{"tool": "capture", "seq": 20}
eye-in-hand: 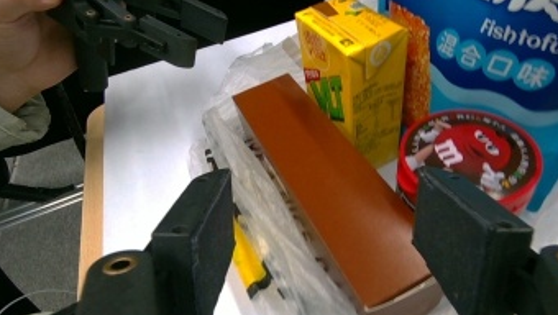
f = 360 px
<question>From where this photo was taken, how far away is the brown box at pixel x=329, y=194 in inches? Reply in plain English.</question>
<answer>About 7.6 inches from the camera.</answer>
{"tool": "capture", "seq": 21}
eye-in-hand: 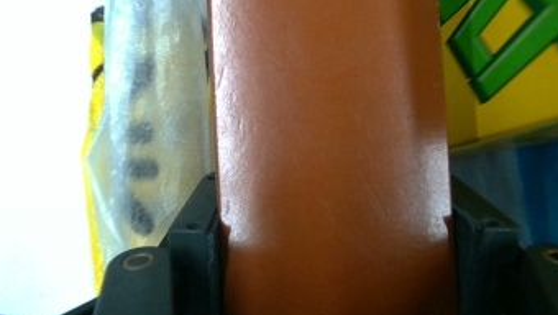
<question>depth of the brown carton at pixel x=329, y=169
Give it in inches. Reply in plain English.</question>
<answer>Its depth is about 2.7 inches.</answer>
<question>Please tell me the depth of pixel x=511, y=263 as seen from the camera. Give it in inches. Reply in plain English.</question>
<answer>Approximately 2.6 inches.</answer>
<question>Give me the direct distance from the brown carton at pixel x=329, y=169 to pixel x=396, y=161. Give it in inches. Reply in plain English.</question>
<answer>Roughly 0.5 inches in a straight line.</answer>
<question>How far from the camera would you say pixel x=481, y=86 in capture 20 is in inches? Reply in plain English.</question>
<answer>The depth is 7.2 inches.</answer>
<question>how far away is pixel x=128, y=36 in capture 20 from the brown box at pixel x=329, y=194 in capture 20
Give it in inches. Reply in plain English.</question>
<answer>Roughly 7.0 inches in a straight line.</answer>
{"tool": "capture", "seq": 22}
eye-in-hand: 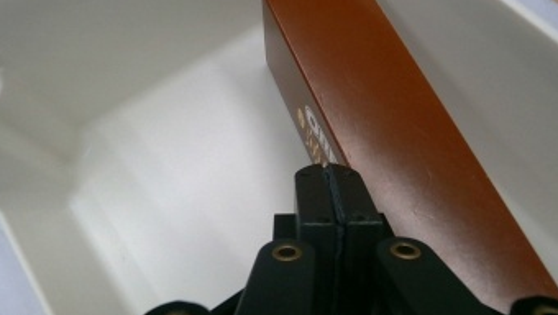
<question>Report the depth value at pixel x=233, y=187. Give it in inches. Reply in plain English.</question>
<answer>I'd say 7.4 inches.</answer>
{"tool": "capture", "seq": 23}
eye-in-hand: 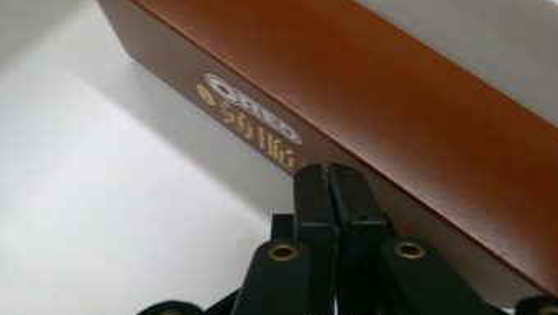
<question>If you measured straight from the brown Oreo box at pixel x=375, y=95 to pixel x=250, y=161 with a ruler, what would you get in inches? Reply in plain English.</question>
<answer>About 2.8 inches.</answer>
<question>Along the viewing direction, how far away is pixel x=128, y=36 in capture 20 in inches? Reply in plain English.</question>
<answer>Roughly 10.0 inches from the viewpoint.</answer>
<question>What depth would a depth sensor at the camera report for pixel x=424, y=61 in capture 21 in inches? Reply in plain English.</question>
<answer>The camera is 2.7 inches from pixel x=424, y=61 in capture 21.</answer>
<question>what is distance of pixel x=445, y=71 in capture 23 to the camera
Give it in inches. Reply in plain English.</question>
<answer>The depth is 4.4 inches.</answer>
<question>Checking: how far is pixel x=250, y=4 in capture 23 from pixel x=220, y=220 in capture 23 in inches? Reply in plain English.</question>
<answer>Roughly 3.3 inches in a straight line.</answer>
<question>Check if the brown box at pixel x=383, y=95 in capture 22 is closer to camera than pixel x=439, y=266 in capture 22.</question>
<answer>no</answer>
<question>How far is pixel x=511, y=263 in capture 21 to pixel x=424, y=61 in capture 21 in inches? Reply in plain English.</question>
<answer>About 1.7 inches apart.</answer>
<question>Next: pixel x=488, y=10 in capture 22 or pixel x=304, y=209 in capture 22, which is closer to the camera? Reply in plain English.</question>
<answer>Pixel x=304, y=209 in capture 22 is in front.</answer>
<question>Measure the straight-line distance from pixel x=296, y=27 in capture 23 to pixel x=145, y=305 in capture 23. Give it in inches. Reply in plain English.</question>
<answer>About 4.6 inches apart.</answer>
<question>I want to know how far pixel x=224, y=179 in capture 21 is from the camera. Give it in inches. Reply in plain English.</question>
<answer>2.8 inches or so.</answer>
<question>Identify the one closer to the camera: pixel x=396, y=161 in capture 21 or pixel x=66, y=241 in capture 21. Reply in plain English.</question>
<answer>That's pixel x=396, y=161 in capture 21.</answer>
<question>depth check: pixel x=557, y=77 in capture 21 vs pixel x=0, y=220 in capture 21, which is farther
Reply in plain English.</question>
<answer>The more distant is pixel x=0, y=220 in capture 21.</answer>
